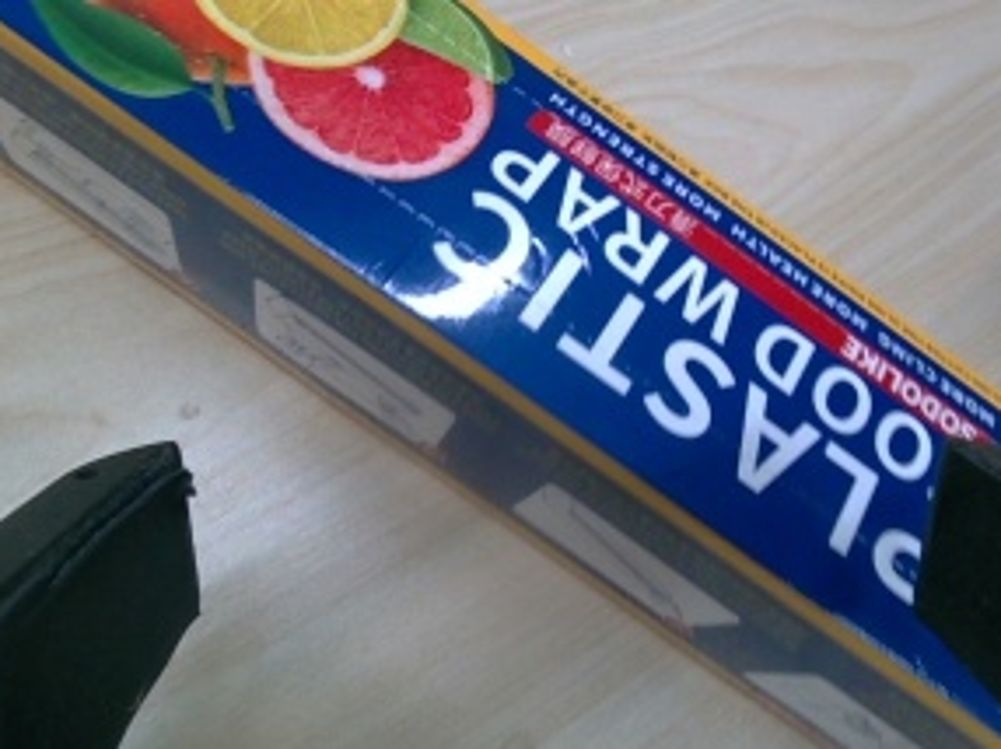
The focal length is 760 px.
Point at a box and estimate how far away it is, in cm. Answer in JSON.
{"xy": [537, 299], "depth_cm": 10.7}
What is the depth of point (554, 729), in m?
0.137
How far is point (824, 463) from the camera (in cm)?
11.0
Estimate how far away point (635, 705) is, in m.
0.143
